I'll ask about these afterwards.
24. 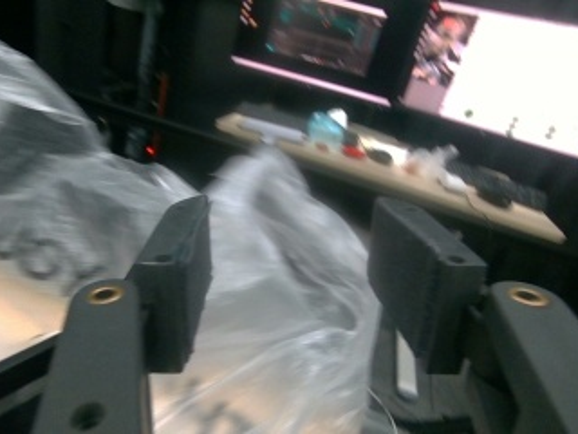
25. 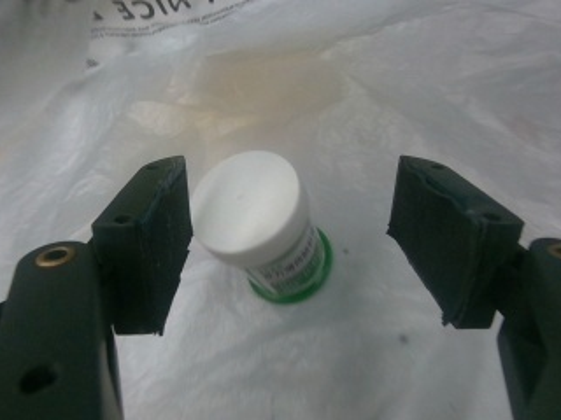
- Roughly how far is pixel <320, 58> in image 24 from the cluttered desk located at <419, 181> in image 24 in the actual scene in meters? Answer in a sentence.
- The distance is about 0.59 meters.
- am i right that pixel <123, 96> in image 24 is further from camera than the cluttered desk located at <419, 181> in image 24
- yes
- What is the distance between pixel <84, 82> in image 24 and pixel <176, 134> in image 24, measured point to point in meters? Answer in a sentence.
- My estimate is 0.68 meters.
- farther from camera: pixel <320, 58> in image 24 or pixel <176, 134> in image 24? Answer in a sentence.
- The more distant is pixel <320, 58> in image 24.
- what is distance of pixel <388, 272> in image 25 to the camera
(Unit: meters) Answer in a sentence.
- I'd estimate 0.15 meters.
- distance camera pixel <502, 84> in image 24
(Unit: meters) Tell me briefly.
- Around 1.26 meters.
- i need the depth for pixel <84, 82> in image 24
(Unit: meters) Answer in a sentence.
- The depth is 1.41 meters.
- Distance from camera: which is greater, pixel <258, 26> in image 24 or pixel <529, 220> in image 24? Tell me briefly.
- Pixel <258, 26> in image 24.
